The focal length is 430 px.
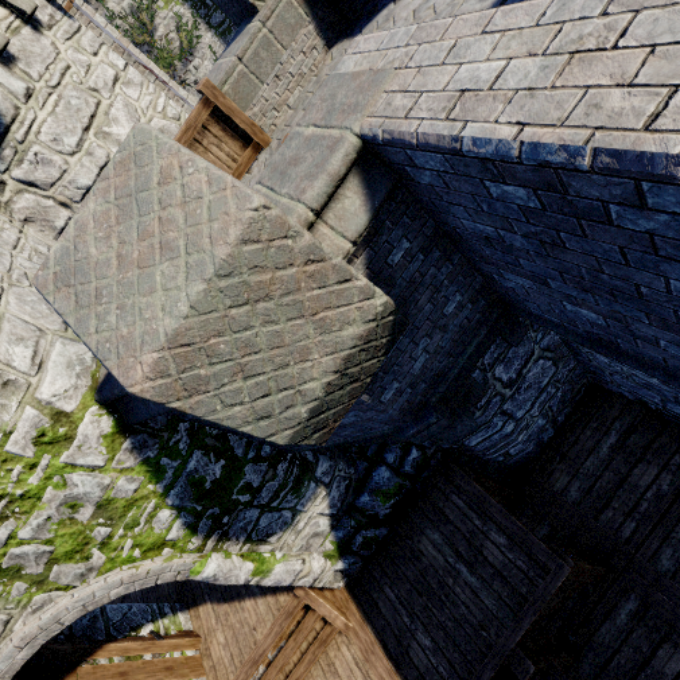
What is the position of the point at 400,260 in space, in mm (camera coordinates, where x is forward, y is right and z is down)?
(3747, 541, -691)

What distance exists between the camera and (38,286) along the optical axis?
3055 mm

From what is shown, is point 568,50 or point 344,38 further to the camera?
point 344,38

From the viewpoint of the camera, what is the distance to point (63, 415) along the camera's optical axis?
423 centimetres

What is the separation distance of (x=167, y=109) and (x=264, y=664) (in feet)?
35.4

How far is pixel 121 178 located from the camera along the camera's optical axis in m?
2.94

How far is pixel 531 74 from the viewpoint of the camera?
212 centimetres

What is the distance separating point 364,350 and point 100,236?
195 centimetres

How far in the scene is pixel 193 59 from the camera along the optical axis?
3320cm

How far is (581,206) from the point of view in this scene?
6.69 ft

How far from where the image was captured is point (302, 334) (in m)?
2.91

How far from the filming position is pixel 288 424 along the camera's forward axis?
318 cm

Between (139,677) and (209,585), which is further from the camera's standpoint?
(209,585)

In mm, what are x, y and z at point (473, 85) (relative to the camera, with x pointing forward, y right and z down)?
(2403, 759, -1433)

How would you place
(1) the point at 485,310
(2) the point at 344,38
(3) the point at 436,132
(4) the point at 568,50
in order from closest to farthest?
1. (4) the point at 568,50
2. (3) the point at 436,132
3. (1) the point at 485,310
4. (2) the point at 344,38

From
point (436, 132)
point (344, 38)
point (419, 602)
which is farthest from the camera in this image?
point (344, 38)

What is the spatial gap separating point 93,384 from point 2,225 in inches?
154

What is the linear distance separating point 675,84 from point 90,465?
17.3ft

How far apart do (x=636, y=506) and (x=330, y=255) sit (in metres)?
6.97

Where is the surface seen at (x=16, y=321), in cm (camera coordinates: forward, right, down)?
(427, -303, -17)

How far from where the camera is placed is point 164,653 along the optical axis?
7.80 m

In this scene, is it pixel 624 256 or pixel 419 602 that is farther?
pixel 419 602

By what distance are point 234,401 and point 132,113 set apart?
7.90 m
